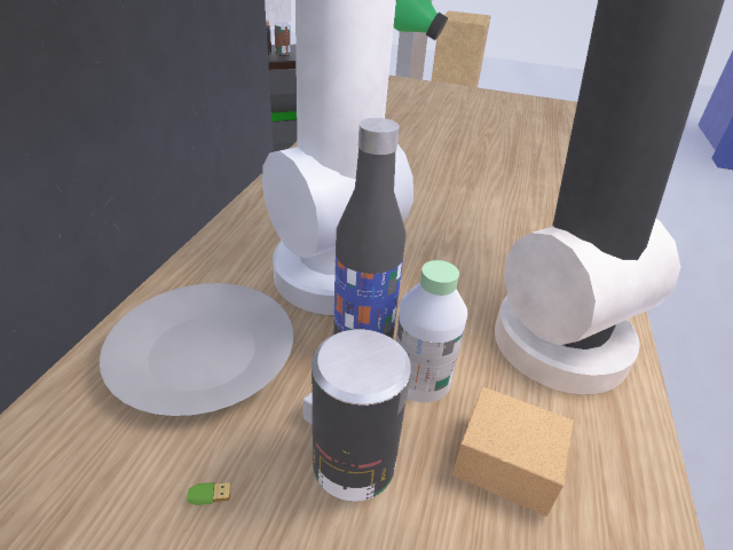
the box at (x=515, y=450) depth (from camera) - 0.373 m
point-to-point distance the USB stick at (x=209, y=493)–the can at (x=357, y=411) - 0.146 m
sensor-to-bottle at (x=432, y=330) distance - 0.406 m
